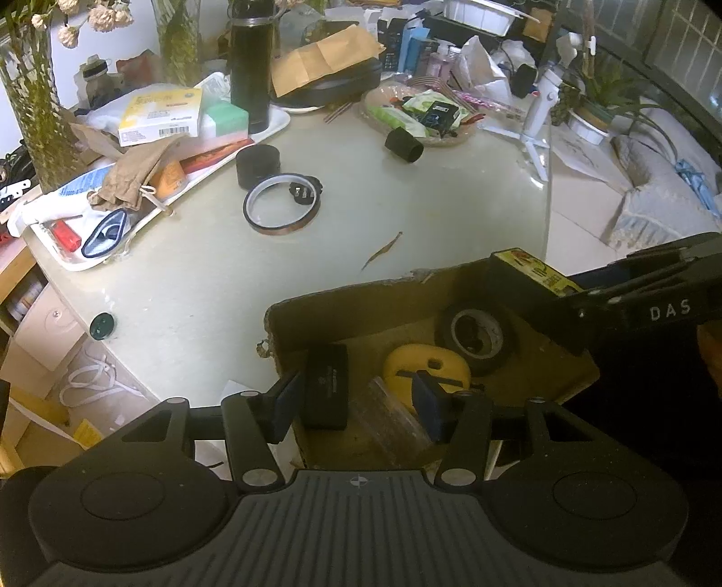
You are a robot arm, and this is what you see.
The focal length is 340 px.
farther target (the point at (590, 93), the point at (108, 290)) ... The point at (590, 93).
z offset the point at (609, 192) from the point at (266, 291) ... 0.731 metres.
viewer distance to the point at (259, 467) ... 0.062 metres.
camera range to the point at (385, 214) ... 0.403 metres.
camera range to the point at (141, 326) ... 0.275 metres.
